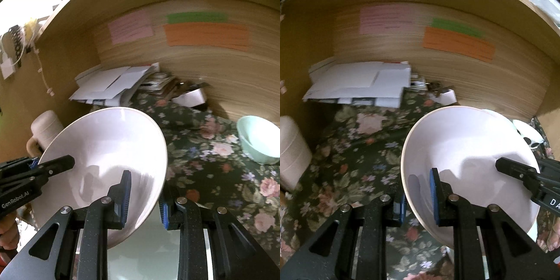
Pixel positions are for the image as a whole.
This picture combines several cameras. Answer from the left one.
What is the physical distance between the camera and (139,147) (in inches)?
5.37

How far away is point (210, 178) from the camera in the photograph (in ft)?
0.65

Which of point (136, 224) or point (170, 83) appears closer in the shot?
point (136, 224)

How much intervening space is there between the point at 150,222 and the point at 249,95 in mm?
333

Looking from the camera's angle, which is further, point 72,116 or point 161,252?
point 72,116

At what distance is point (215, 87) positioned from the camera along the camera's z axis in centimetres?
26.7

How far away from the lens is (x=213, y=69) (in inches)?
9.43

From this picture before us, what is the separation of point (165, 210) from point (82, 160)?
12.5cm

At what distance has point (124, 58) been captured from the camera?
349mm

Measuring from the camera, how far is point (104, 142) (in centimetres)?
15.9

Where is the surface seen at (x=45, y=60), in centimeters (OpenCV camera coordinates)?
(-25.4, -21.5, 24.2)

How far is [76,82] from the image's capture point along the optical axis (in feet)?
1.14

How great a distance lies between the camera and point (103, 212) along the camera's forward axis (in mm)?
66

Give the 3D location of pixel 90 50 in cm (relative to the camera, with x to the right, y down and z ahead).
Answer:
(-16.5, -29.8, 35.0)

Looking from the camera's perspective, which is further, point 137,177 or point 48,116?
point 48,116

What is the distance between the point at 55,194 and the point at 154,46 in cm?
36.7

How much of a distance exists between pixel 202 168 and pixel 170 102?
5.46 inches
